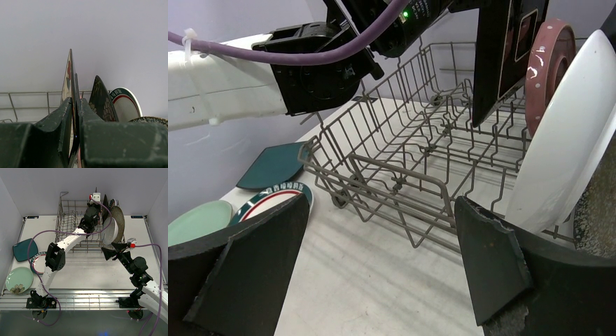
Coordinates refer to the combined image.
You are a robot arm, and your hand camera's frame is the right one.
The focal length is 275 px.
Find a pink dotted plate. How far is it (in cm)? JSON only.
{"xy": [549, 58], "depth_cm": 38.2}
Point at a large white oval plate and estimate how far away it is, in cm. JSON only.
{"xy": [567, 161], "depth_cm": 17.1}
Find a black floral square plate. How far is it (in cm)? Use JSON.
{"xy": [500, 63], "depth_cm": 35.2}
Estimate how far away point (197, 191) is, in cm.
71.1
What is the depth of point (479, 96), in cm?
38.8
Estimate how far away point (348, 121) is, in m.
0.859
